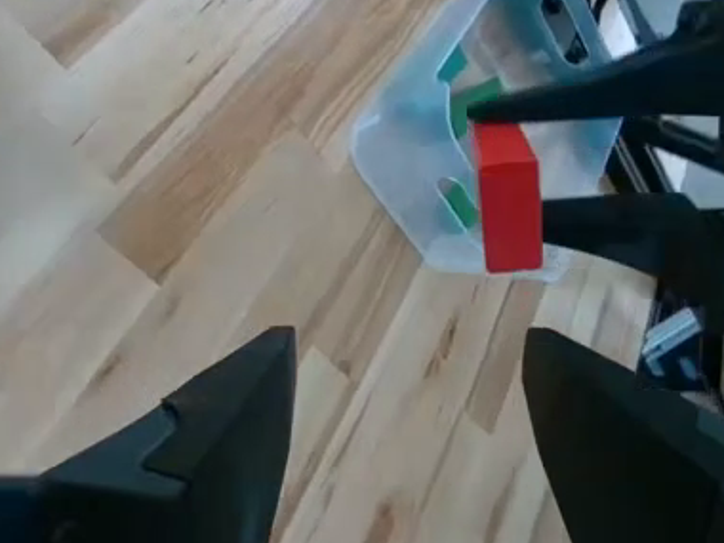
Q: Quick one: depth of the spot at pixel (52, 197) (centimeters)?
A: 25 cm.
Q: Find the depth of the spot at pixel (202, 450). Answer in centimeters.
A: 6 cm.
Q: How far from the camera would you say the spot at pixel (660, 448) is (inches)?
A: 3 in.
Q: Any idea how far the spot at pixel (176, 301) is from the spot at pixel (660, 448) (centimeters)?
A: 25 cm.
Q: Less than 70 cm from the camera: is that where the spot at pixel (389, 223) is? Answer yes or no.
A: Yes.
